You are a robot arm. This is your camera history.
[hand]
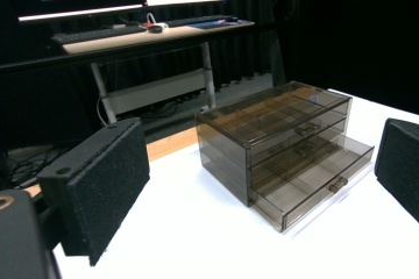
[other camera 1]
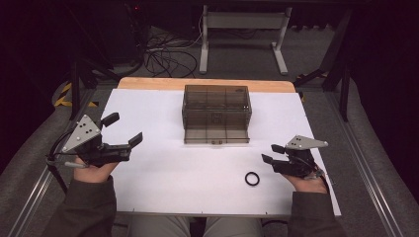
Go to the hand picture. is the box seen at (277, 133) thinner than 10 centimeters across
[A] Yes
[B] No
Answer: B
